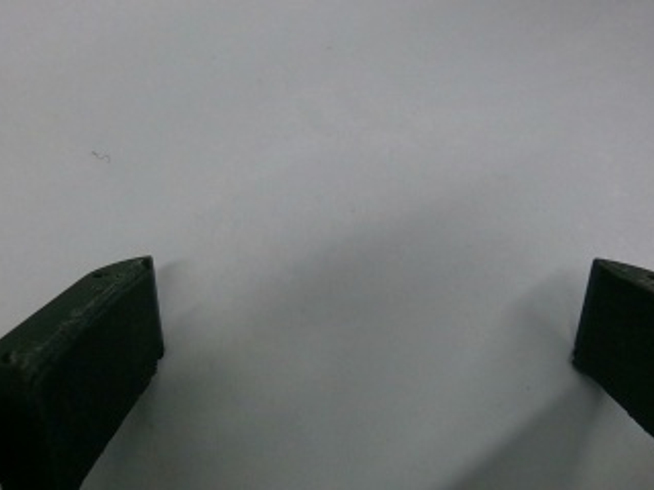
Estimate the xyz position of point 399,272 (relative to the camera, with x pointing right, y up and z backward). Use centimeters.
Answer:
(1.8, -0.7, -11.2)

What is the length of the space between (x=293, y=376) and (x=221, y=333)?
0.066 feet

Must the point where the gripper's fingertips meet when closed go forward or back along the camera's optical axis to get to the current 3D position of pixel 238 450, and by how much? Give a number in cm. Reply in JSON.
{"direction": "back", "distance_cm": 1.8}

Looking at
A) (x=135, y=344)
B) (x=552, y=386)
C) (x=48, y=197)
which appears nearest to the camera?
(x=135, y=344)

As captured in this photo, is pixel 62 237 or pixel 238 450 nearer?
pixel 238 450

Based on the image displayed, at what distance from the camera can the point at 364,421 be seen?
9.7cm

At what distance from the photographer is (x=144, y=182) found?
0.409ft

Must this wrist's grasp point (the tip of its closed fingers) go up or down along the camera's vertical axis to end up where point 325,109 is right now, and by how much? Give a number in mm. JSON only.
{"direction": "up", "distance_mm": 49}

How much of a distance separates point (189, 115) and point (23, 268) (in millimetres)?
62

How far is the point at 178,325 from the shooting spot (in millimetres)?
107

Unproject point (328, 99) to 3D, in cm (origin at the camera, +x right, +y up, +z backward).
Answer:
(0.0, 4.5, -13.6)

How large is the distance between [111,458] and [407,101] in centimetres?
12.2

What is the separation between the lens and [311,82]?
13.9 centimetres

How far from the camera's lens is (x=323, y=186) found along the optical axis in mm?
123

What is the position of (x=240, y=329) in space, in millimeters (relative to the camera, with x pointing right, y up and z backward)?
(-21, -20, -106)

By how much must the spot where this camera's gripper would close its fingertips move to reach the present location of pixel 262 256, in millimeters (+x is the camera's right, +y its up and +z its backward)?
(-27, 5, -1)

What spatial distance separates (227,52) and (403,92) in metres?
0.059

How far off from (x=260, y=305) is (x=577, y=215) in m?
0.086

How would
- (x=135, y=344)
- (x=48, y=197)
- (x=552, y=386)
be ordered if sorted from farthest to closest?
(x=48, y=197)
(x=552, y=386)
(x=135, y=344)

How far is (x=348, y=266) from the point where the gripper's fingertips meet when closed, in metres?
0.005

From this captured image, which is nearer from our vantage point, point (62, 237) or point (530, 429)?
point (530, 429)

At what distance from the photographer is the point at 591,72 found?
0.457ft

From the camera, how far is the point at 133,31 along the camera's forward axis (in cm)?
15.1

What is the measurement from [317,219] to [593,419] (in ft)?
0.259

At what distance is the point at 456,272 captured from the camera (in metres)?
0.111

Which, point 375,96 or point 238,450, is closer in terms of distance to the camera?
point 238,450

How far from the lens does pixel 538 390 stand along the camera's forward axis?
0.099m
